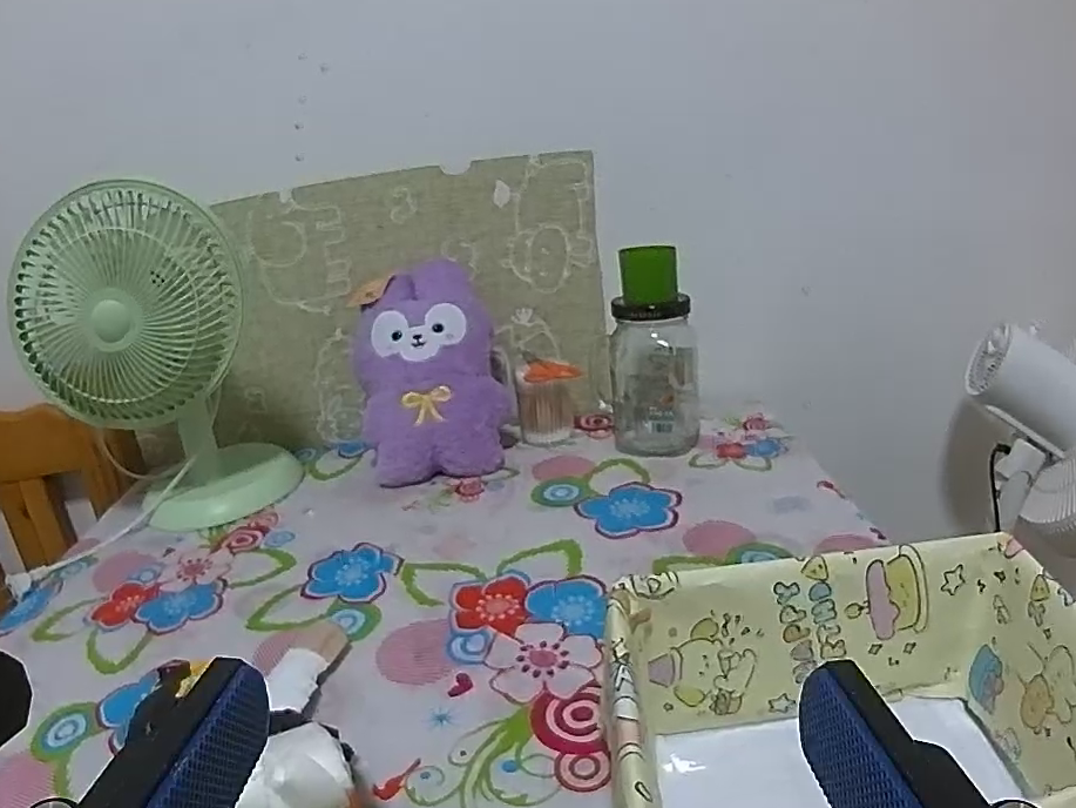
**A person faces the camera. To push the purple plush toy toward the green desk fan, which way should they slide it, their right or left?**
Right.

**If the purple plush toy were stacked directly on top of the green desk fan, which way would the purple plush toy have to shift sideways in the image: left or right?**
Left.

